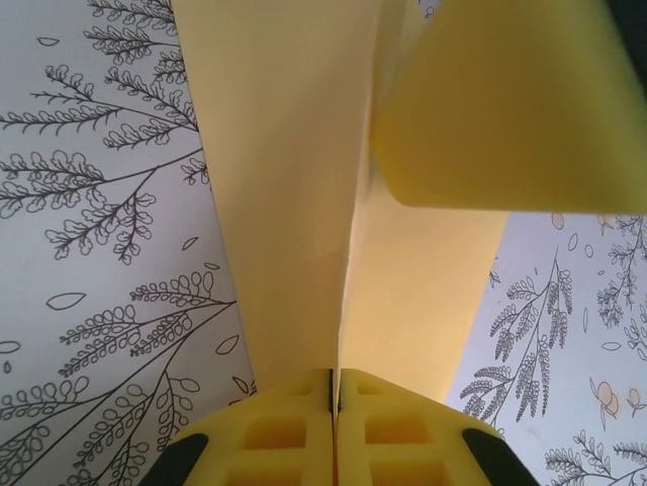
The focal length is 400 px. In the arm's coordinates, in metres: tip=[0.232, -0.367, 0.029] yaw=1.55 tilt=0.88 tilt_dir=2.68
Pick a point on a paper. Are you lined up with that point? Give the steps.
Paper: pixel (553, 363)
Where the gripper would land if lowered straight down: (312, 386)
Error right in the picture ≈ 0.101 m
Error up in the picture ≈ 0.005 m
Picture right, in the arm's axes = (cos(yaw), sin(yaw)) = (cos(1.55), sin(1.55)) = (0.021, 1.000)
Picture up, in the arm's axes = (-sin(yaw), cos(yaw)) = (-1.000, 0.021)
Move = error right × picture right + error up × picture up = 0.101 × (0.021, 1.000) + 0.005 × (-1.000, 0.021) = (-0.003, 0.101) m
New position = tip + move = (0.232, -0.367) + (-0.003, 0.101) = (0.229, -0.266) m
Distance to move = √((-0.003)² + 0.101²) = 0.101 m
Lined up (within 0.02 m)? 0.101 ≥ 0.02, so no
